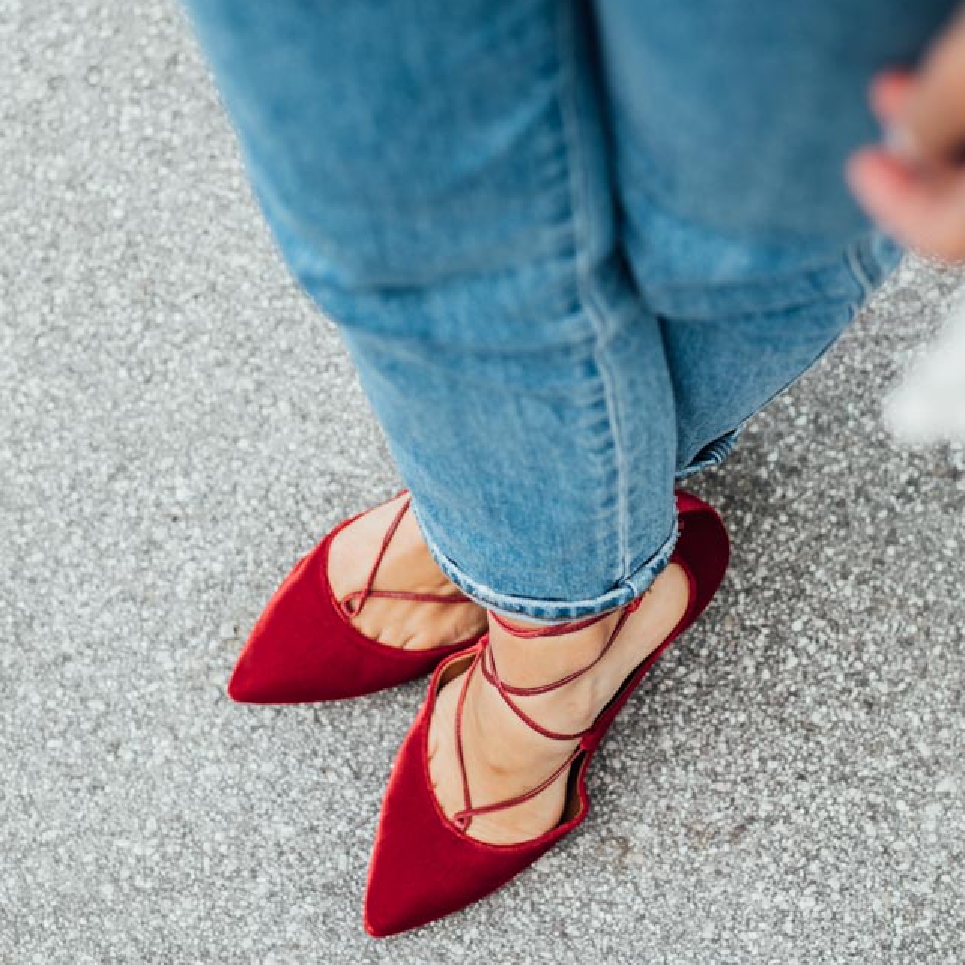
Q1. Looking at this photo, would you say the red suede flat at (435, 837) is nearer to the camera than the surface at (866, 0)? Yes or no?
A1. no

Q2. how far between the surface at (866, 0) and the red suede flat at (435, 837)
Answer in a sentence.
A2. It comes to 0.549 m.

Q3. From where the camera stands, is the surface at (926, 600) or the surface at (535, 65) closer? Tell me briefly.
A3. Looks like the surface at (535, 65).

